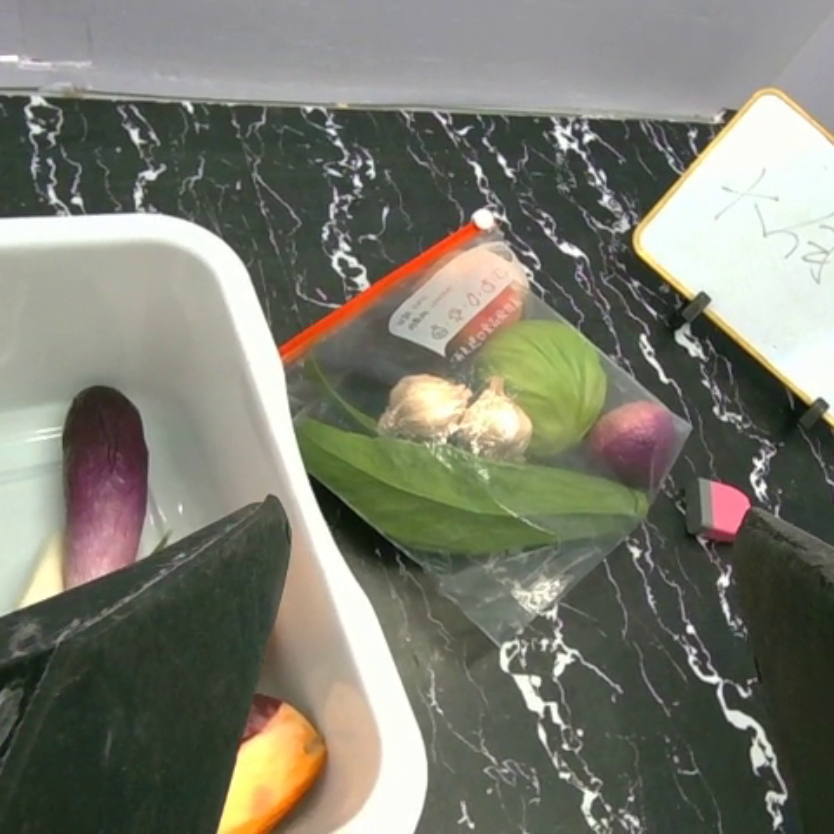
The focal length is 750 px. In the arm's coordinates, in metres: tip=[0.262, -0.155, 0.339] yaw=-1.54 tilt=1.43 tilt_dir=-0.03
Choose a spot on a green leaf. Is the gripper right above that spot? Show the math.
Green leaf: pixel (450, 503)
Going straight down, the gripper lands at: (284, 721)
Error right in the image ≈ 0.079 m
Error up in the image ≈ 0.133 m
Image right, in the arm's axes = (cos(yaw), sin(yaw)) = (cos(-1.54), sin(-1.54)) = (0.031, -1.000)
Image up, in the arm's axes = (-sin(yaw), cos(yaw)) = (1.000, 0.031)
Move = error right × image right + error up × image up = 0.079 × (0.031, -1.000) + 0.133 × (1.000, 0.031) = (0.135, -0.075) m
New position = tip + move = (0.262, -0.155) + (0.135, -0.075) = (0.397, -0.230) m
Length of the move = √(0.135² + (-0.075)²) = 0.154 m
Lined up (within 0.02 m)? 0.154 ≥ 0.02, so no
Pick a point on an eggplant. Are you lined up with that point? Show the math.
Eggplant: pixel (108, 459)
Going straight down, the gripper lands at: (284, 721)
Error right in the image ≈ -0.109 m
Error up in the image ≈ 0.129 m
Image right, in the arm's axes = (cos(yaw), sin(yaw)) = (cos(-1.54), sin(-1.54)) = (0.031, -1.000)
Image up, in the arm's axes = (-sin(yaw), cos(yaw)) = (1.000, 0.031)
Move = error right × image right + error up × image up = -0.109 × (0.031, -1.000) + 0.129 × (1.000, 0.031) = (0.126, 0.113) m
New position = tip + move = (0.262, -0.155) + (0.126, 0.113) = (0.388, -0.042) m
Length of the move = √(0.126² + 0.113²) = 0.169 m
Lined up (within 0.02 m)? 0.169 ≥ 0.02, so no
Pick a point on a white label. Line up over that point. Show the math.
White label: pixel (461, 303)
Going straight down, the gripper lands at: (284, 721)
Error right in the image ≈ 0.070 m
Error up in the image ≈ 0.269 m
Image right, in the arm's axes = (cos(yaw), sin(yaw)) = (cos(-1.54), sin(-1.54)) = (0.031, -1.000)
Image up, in the arm's axes = (-sin(yaw), cos(yaw)) = (1.000, 0.031)
Move = error right × image right + error up × image up = 0.070 × (0.031, -1.000) + 0.269 × (1.000, 0.031) = (0.271, -0.062) m
New position = tip + move = (0.262, -0.155) + (0.271, -0.062) = (0.533, -0.217) m
Length of the move = √(0.271² + (-0.062)²) = 0.278 m
Already lined up (within 0.02 m)? 0.278 ≥ 0.02, so no
